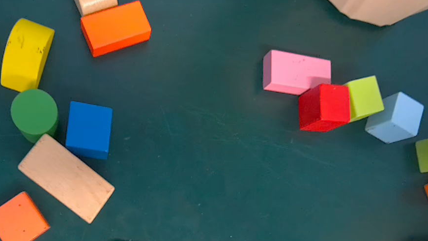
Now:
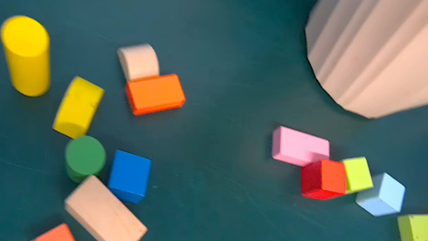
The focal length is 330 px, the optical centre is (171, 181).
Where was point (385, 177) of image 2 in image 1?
[399, 97]
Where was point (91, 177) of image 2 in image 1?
[44, 137]
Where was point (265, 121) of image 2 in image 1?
[253, 46]
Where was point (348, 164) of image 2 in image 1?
[353, 87]
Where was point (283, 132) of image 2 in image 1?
[274, 56]
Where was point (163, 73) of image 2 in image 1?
[123, 0]
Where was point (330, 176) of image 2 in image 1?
[331, 104]
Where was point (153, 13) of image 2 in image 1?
out of view
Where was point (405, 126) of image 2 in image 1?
out of view
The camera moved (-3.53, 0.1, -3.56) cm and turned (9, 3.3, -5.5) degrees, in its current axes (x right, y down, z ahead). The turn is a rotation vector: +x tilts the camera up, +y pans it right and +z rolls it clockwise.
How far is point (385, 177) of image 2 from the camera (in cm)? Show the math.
Match in image 1: (399, 97)
Lens distortion: small
With the camera's turn undone = (399, 97) rotated by (-9, -3.3, 5.5) degrees = (372, 172)
Disparity in x = 372 - 385 = -13 px
Pixels from centre = 372 - 171 = 201 px
Depth = (focal length · move right - pixels from centre · move ahead) / disparity = (330 · (-3.53) - 201 · (-3.56)) / (-13) = (-1164.9 - (-715.56)) / (-13) = -449.34 / (-13) = 34.6 cm
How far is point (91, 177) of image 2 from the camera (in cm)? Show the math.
Match in image 1: (44, 137)
Lens distortion: small
With the camera's turn undone = (44, 137) rotated by (-9, -3.3, 5.5) degrees = (26, 176)
Disparity in x = 26 - 91 = -65 px
Pixels from centre = 26 - 171 = -145 px
Depth = (focal length · move right - pixels from centre · move ahead) / disparity = (330 · (-3.53) - (-145) · (-3.56)) / (-65) = (-1164.9 - 516.2) / (-65) = -1681.1 / (-65) = 25.9 cm
